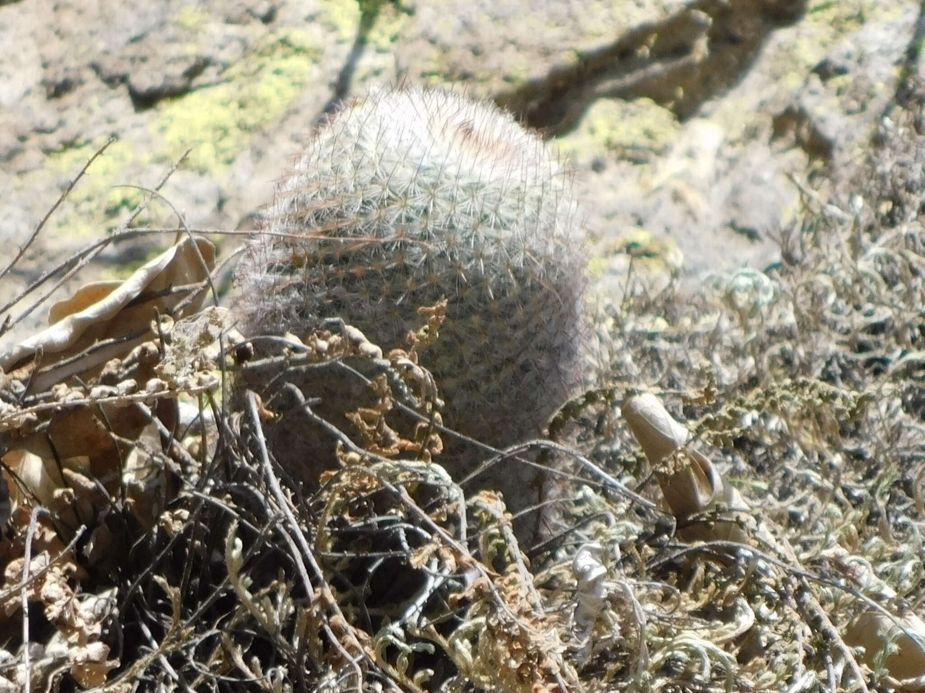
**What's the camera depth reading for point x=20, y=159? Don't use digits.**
sixty-one centimetres

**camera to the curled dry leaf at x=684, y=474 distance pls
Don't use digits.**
forty-two centimetres

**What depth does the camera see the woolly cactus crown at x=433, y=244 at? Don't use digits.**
forty-two centimetres

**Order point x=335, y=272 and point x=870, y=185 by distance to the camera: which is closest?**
point x=335, y=272

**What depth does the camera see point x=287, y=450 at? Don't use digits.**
forty-four centimetres

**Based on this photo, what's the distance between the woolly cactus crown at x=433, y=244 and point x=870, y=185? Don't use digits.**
twenty-seven centimetres

